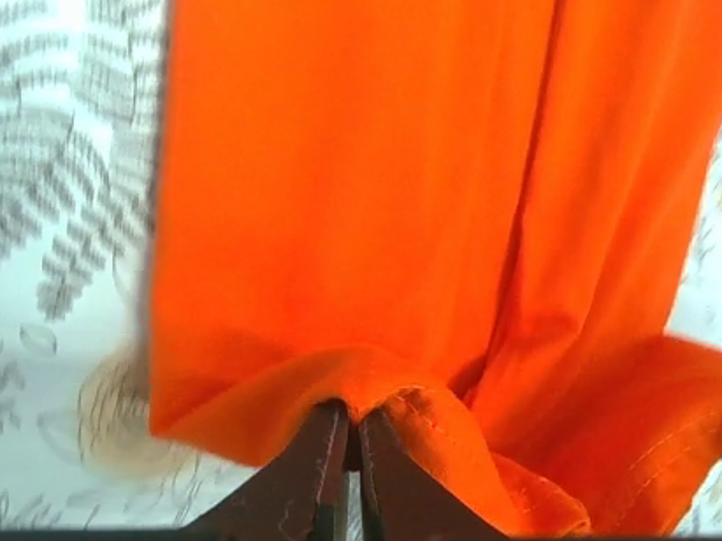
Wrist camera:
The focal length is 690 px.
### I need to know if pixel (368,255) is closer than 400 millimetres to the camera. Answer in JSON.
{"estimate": true}

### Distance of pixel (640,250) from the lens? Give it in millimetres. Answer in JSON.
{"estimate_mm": 259}

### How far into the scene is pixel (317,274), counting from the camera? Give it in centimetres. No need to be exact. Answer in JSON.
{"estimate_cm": 20}

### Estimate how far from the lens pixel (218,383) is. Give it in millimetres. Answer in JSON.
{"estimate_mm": 185}

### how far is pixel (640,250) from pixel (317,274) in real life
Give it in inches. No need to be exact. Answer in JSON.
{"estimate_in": 5}

